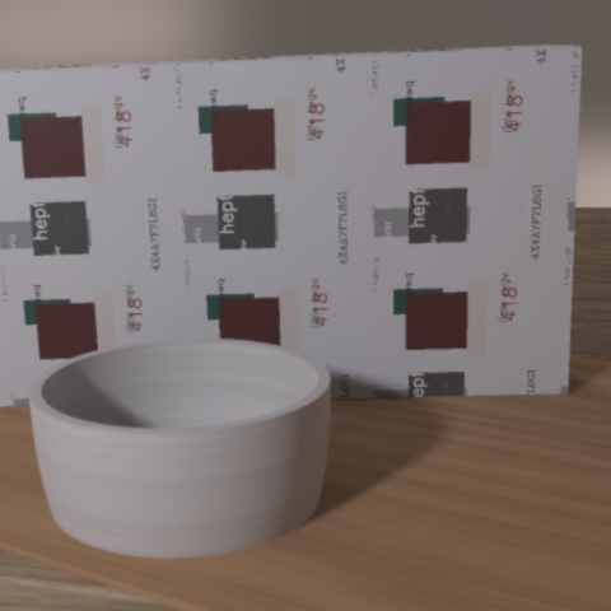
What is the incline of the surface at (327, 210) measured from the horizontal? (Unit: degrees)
90

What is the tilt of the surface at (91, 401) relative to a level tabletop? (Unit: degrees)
86

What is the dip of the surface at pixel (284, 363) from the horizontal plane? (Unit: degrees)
89

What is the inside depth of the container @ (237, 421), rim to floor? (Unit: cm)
3.0

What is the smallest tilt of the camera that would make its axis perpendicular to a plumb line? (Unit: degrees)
14

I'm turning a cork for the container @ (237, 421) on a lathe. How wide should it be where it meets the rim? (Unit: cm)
8.0

